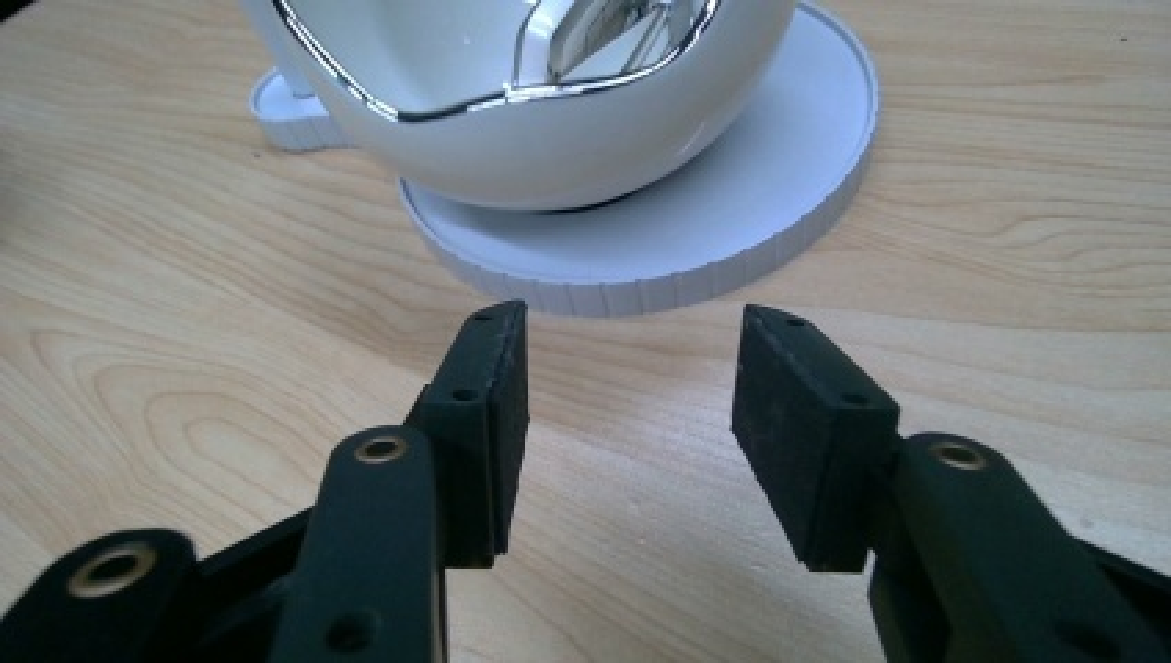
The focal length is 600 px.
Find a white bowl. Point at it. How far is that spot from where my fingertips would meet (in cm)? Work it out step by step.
Where the fingertips would meet: pixel (632, 366), depth: about 11.2 cm
White bowl: pixel (515, 142), depth: about 13.2 cm
Forward = object depth - fingertip depth = 13.2 - 11.2 = 2.0 cm
Right of the fingertips: about -2.4 cm
Down from the fingertips: about -4.8 cm
Total distance = sqrt(forward^2 + right^2 + down^2) = sqrt(2.0^2 + (-2.4)^2 + (-4.8)^2) = 5.7 cm
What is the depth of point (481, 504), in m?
0.08
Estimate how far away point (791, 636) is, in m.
0.12
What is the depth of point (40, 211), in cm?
27.2
